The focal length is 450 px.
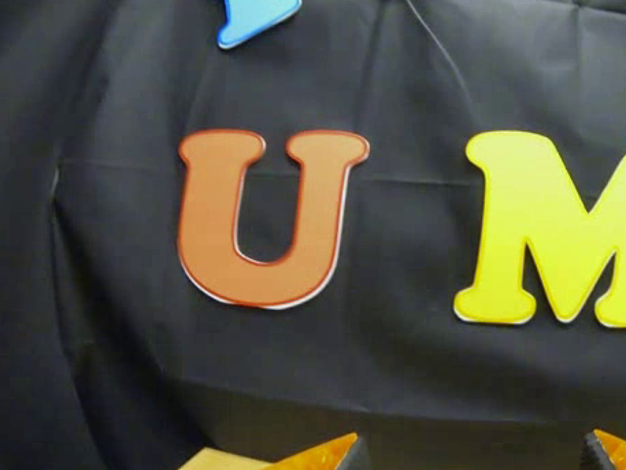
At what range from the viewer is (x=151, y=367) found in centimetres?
69.1

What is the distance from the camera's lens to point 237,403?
64.3 centimetres

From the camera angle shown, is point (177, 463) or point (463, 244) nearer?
point (463, 244)

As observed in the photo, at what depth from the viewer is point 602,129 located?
1.577 ft

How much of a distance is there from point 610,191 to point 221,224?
548mm

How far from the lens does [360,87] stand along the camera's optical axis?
59.5cm

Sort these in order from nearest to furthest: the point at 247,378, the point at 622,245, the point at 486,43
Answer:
the point at 622,245, the point at 486,43, the point at 247,378

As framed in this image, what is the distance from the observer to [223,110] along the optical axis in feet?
2.18

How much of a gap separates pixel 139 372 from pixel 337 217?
0.47 meters

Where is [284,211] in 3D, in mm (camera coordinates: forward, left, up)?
(619, 42, 37)

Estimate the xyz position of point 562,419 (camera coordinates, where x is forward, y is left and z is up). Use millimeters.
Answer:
(488, -328, -299)

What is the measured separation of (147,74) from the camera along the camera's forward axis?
0.69 m

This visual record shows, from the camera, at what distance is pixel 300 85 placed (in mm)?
626

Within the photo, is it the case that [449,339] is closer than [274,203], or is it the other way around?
[449,339]

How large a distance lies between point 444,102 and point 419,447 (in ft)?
1.83

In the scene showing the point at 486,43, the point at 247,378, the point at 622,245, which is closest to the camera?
the point at 622,245

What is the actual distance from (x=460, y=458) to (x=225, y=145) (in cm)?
63.2

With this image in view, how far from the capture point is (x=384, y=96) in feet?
1.91

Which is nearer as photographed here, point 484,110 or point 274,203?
point 484,110

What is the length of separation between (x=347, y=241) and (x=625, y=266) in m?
0.38

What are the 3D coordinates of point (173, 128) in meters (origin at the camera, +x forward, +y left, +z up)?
(0.692, 0.246, 0.195)

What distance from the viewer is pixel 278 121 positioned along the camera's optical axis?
0.63 m

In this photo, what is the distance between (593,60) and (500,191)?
0.27 meters
